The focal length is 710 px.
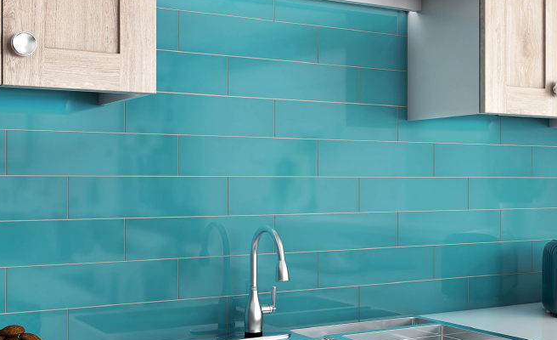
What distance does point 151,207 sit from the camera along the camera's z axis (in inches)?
76.8

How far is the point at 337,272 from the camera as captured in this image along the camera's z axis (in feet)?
7.20

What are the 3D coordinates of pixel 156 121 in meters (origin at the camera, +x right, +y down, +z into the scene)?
(-0.33, -0.13, 1.95)

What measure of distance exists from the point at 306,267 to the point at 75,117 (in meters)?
0.79

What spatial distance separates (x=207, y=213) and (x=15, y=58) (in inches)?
28.4

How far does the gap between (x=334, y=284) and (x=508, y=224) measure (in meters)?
0.72

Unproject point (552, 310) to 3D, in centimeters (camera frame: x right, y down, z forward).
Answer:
(89, 46, 223)

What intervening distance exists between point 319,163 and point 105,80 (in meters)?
0.81

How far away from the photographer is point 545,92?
6.76ft

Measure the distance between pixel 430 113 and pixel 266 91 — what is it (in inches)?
20.5

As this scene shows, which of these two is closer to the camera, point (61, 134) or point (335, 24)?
point (61, 134)

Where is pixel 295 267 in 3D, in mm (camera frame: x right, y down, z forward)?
(53, 292, 2132)

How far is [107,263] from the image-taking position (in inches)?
74.8

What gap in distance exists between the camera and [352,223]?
2.21 meters

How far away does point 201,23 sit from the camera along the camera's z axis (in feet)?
6.59

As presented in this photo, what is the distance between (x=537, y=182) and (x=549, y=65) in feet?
2.01

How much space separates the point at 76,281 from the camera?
1.87 meters

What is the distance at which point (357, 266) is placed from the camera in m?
2.22

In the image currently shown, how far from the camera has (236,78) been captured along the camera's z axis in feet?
6.73
